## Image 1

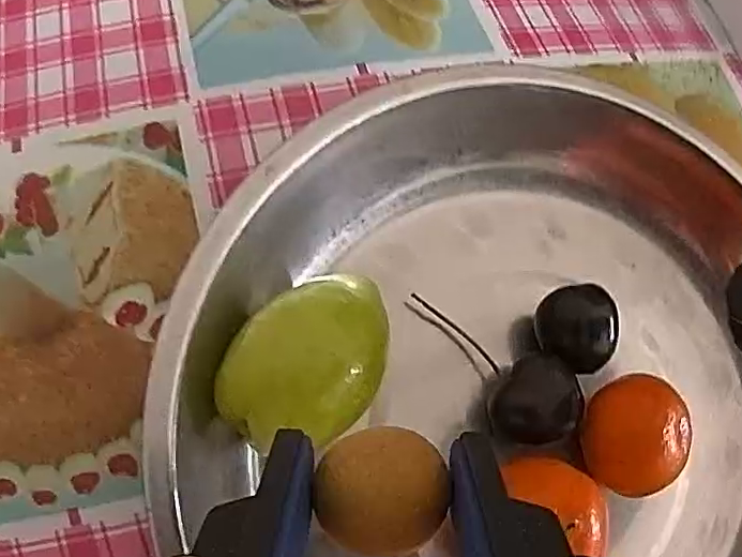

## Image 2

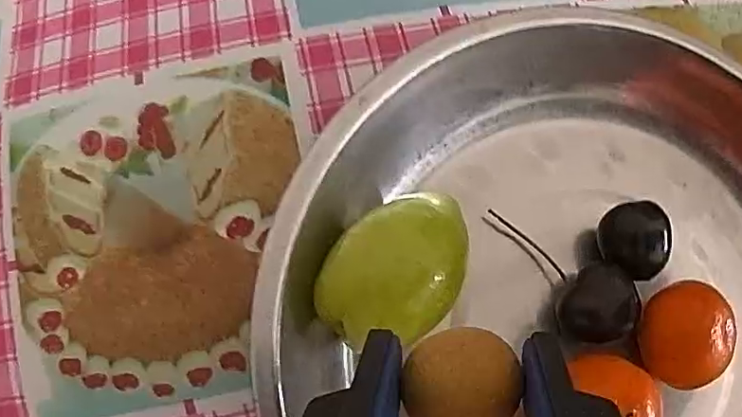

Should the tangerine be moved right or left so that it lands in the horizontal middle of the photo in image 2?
left
